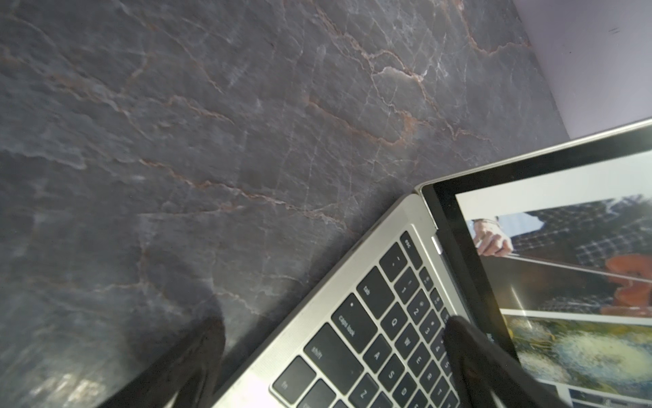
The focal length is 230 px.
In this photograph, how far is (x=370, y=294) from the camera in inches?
4.95

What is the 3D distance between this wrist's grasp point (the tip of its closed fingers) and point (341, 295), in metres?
0.022

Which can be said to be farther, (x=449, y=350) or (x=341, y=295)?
(x=341, y=295)

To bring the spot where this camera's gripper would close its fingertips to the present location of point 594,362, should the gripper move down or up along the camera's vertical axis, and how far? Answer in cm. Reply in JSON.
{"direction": "down", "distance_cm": 4.4}

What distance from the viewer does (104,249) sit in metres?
0.079

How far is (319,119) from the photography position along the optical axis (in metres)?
0.114

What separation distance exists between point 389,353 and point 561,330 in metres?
0.109

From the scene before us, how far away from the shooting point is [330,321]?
114 mm

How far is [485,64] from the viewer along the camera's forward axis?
6.92 inches

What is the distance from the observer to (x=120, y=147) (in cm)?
8.0

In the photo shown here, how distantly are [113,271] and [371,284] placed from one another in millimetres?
111

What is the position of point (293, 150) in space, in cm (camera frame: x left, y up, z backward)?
(1.7, 2.3, -10.9)

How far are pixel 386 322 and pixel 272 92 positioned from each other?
0.424ft

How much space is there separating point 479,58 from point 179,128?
0.204 metres

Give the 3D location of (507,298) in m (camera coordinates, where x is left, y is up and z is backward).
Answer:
(-0.116, -0.059, -0.148)

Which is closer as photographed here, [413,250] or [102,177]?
[102,177]

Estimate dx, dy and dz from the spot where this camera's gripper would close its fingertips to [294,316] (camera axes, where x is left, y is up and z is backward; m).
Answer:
(0.016, 0.001, -0.010)

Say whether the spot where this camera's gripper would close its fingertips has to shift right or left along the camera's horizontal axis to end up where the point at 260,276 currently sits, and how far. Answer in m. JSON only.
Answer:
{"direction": "left", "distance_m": 0.032}

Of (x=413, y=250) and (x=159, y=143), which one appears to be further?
(x=413, y=250)

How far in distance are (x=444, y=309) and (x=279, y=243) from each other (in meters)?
0.123

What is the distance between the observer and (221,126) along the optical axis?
0.094m

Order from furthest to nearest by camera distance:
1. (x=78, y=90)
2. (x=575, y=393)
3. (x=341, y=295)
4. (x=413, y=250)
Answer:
1. (x=575, y=393)
2. (x=413, y=250)
3. (x=341, y=295)
4. (x=78, y=90)

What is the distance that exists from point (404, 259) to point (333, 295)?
0.049 m

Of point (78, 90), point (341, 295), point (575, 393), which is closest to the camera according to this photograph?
point (78, 90)

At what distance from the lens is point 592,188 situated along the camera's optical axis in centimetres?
10.1

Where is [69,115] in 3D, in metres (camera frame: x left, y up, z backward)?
(0.084, 0.026, -0.074)

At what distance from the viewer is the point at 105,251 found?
80mm
